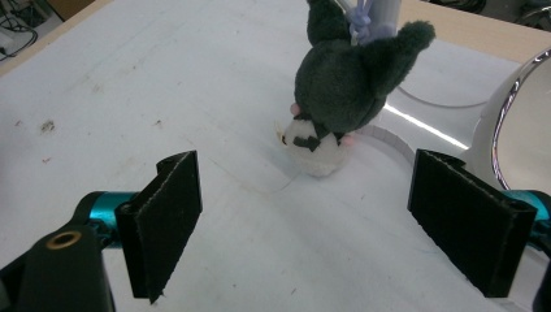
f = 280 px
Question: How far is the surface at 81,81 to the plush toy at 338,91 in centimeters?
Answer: Roughly 36.8 cm.

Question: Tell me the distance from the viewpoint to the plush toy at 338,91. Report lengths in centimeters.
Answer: Roughly 17.1 cm.

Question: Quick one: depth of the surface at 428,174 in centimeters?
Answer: Roughly 9.2 cm.

